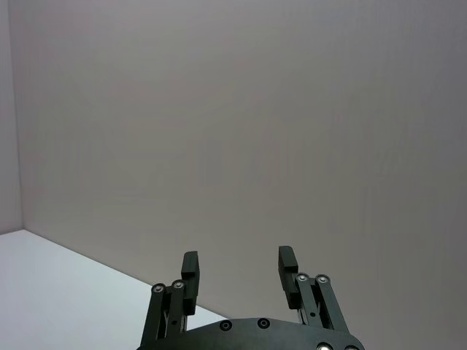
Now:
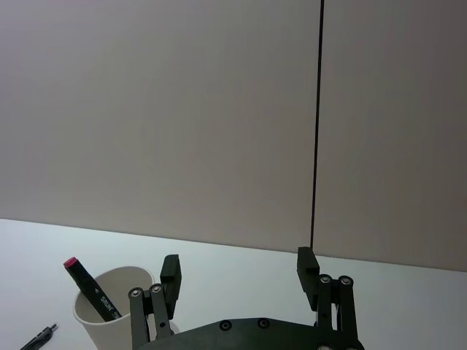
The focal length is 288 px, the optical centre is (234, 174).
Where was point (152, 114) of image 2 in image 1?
[288, 169]
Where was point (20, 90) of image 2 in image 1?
[142, 116]
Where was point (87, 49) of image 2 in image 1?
[232, 81]
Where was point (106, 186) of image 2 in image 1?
[196, 246]
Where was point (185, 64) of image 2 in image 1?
[357, 114]
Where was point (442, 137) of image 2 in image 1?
out of view
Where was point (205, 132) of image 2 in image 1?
[361, 209]
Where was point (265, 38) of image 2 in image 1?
out of view
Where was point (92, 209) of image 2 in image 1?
[169, 270]
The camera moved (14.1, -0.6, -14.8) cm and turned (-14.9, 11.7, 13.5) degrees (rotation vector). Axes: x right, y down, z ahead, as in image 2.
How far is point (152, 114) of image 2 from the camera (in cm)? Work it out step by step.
In image 1: (288, 169)
Lens distortion: small
With the camera's turn undone = (288, 169) rotated by (14.9, -11.7, -13.5) degrees = (218, 87)
Disparity in x = 218 - 152 = 66 px
Pixels from centre = 218 - 234 = -16 px
Depth = (focal length * move right - pixels from centre * move ahead) / disparity = (288 * 14.1 - (-16) * (-14.8)) / 66 = (4060.8 - 236.8) / 66 = 3824 / 66 = 57.9 cm
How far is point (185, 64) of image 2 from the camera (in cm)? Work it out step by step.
In image 1: (357, 114)
Lens distortion: small
With the camera's turn undone = (357, 114) rotated by (14.9, -11.7, -13.5) degrees = (275, 14)
Disparity in x = 275 - 185 = 90 px
Pixels from centre = 275 - 234 = 41 px
Depth = (focal length * move right - pixels from centre * move ahead) / disparity = (288 * 14.1 - 41 * (-14.8)) / 90 = (4060.8 - (-606.8)) / 90 = 4667.6 / 90 = 51.9 cm
